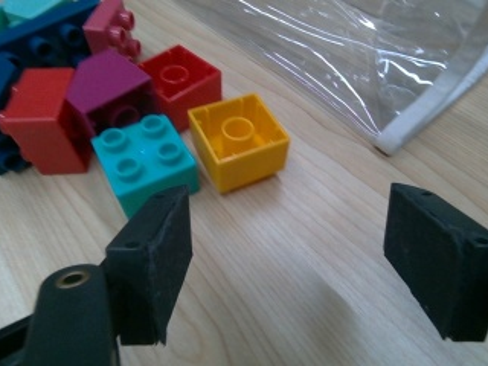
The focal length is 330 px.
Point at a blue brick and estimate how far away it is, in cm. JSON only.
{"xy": [147, 160], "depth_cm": 12.8}
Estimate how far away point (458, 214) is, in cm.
7.6
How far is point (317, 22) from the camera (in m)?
0.231
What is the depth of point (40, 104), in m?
0.124
